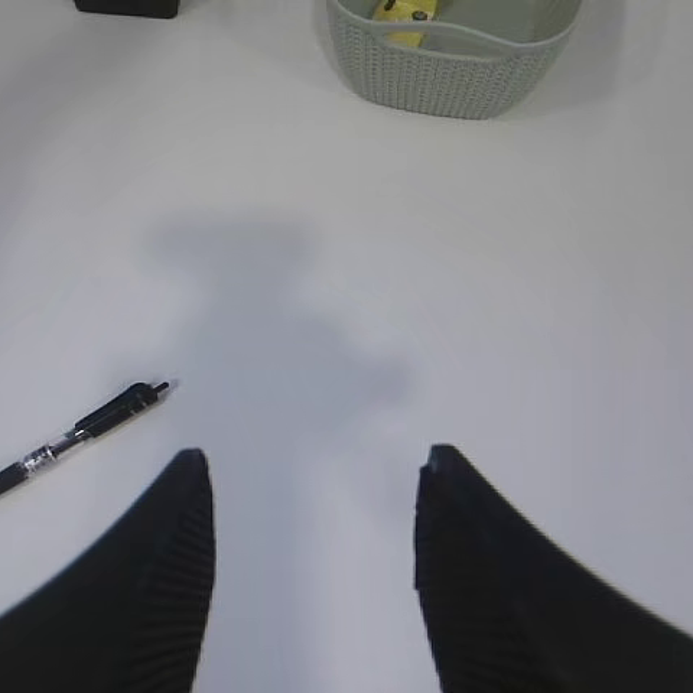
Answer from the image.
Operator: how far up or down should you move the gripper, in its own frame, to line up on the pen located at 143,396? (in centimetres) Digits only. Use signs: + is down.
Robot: 14.0
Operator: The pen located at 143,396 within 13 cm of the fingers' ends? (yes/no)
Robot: no
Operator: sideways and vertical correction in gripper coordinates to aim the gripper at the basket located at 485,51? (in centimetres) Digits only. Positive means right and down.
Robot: [10.5, -4.5]
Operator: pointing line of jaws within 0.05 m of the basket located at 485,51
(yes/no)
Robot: no
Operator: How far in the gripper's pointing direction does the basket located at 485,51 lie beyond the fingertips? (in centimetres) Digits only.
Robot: 32.7
